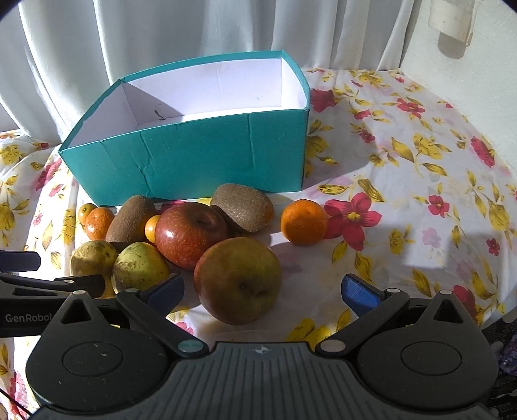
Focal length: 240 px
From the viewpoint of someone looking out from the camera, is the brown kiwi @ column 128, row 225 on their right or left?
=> Left.
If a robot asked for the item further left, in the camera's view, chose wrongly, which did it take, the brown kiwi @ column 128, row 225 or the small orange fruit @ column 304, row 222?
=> The small orange fruit.
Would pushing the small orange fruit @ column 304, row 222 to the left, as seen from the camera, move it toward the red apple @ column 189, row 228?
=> Yes.
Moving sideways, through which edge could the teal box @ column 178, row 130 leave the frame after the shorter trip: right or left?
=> Left.
